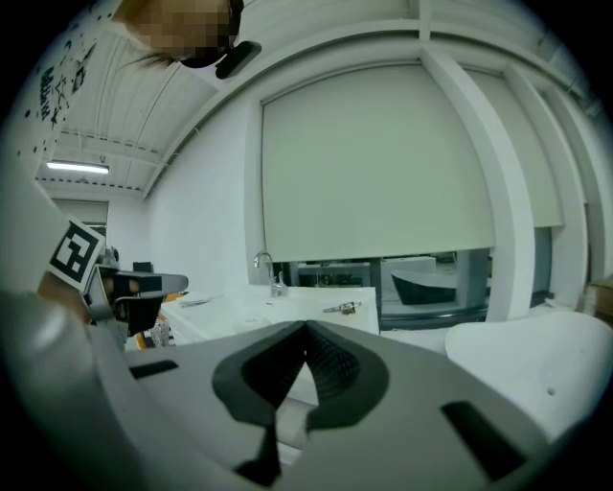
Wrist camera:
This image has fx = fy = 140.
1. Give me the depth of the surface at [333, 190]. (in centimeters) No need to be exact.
about 84 cm
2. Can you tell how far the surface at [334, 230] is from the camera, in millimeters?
about 846 mm
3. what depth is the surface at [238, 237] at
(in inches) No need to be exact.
about 36 in
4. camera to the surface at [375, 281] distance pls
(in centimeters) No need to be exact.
about 80 cm
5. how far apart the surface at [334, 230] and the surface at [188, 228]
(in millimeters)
about 1475 mm
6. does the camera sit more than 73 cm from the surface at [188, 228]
yes
